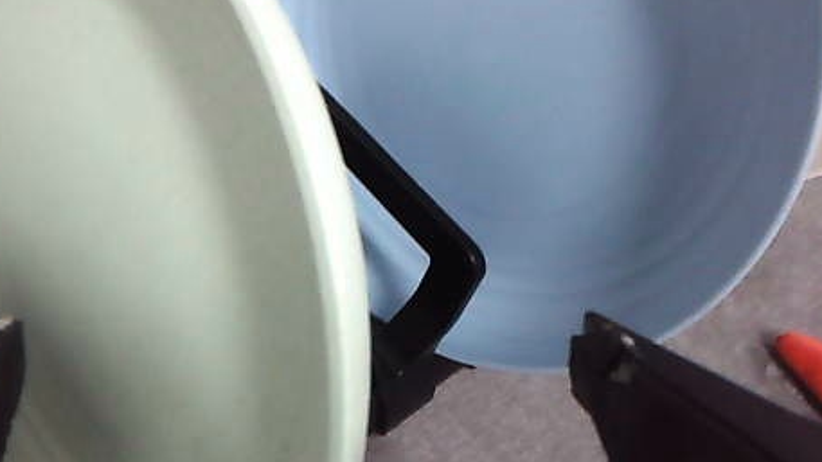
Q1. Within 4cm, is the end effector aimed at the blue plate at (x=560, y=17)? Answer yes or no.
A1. No

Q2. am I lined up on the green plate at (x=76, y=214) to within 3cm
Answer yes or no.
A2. No

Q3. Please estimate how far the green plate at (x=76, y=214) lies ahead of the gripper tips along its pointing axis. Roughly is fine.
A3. 7cm

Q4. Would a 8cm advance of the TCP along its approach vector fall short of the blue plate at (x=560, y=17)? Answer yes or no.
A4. Yes

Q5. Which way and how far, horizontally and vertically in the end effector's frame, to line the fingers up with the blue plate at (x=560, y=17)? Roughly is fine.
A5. Right by 8cm / up by 3cm

